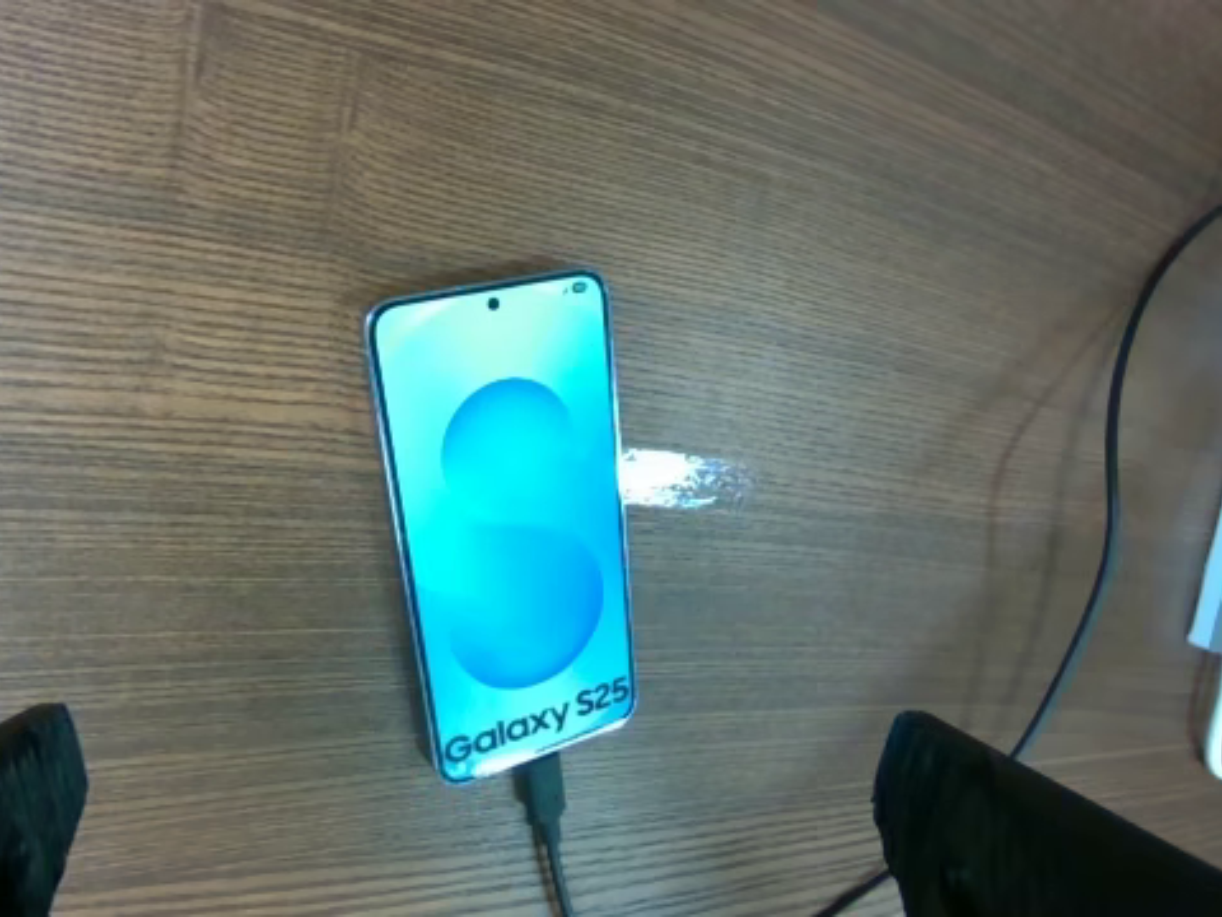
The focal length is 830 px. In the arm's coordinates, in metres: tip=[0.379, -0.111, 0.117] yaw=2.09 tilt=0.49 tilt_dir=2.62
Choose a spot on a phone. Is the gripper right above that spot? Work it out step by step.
Phone: pixel (495, 368)
Spot straight below the gripper: (273, 491)
Error right in the image ≈ 0.059 m
Error up in the image ≈ 0.031 m
Image right, in the arm's axes = (cos(yaw), sin(yaw)) = (cos(2.09), sin(2.09)) = (-0.496, 0.868)
Image up, in the arm's axes = (-sin(yaw), cos(yaw)) = (-0.868, -0.496)
Move = error right × image right + error up × image up = 0.059 × (-0.496, 0.868) + 0.031 × (-0.868, -0.496) = (-0.056, 0.036) m
Goal = tip + move = (0.379, -0.111) + (-0.056, 0.036) = (0.323, -0.075) m
Distance to move = √((-0.056)² + 0.036²) = 0.067 m
Lined up (within 0.02 m)? 0.067 ≥ 0.02, so no
